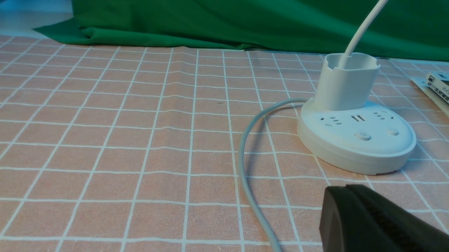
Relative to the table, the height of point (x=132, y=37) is 1.5 cm.
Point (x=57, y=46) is 0.0 cm above the table.
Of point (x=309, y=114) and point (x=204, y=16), point (x=204, y=16) is higher.
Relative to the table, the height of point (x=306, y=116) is 2.7 cm.
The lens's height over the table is 22.9 cm.
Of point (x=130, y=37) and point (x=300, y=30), point (x=300, y=30) is higher.
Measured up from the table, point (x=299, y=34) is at 3.5 cm.
